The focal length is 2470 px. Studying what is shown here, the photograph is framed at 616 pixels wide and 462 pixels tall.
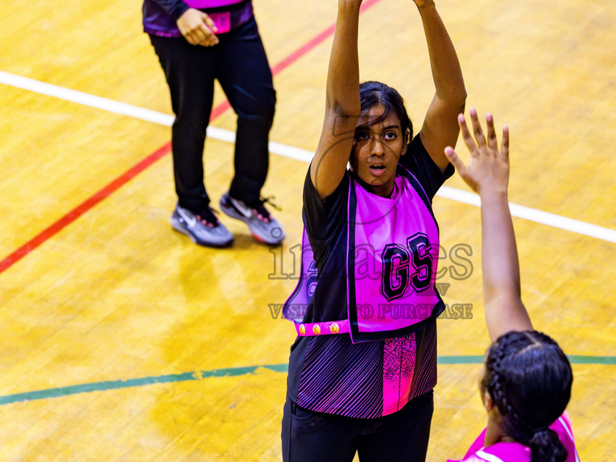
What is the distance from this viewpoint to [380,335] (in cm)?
703

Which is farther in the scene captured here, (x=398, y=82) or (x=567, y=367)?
(x=398, y=82)

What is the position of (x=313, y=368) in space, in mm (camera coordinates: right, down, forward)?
(15, 396, 7098)

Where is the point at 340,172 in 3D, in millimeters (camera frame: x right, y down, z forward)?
(89, -161, 6730)

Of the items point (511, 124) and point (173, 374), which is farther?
point (511, 124)

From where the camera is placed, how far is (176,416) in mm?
10279

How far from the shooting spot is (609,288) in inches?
457

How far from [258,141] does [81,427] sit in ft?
7.67

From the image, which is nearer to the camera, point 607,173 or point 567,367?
point 567,367

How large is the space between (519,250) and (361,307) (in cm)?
524

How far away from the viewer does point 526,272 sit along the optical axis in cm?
1187

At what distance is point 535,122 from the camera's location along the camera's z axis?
13.9m

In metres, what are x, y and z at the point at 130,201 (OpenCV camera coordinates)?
(-0.93, -0.15, 12.93)

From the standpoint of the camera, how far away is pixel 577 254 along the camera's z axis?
1203 cm

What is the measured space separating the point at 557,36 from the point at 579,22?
1.08 feet

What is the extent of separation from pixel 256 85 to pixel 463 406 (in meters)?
2.23

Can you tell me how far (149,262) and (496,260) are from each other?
252 inches

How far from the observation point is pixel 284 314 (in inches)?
285

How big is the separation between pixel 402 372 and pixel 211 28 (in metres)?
4.57

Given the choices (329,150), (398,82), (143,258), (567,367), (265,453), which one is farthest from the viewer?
(398,82)

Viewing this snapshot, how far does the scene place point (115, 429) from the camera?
1015 cm

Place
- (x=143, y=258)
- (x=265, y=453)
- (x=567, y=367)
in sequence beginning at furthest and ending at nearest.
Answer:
(x=143, y=258) > (x=265, y=453) > (x=567, y=367)

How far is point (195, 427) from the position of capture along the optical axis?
10160 mm
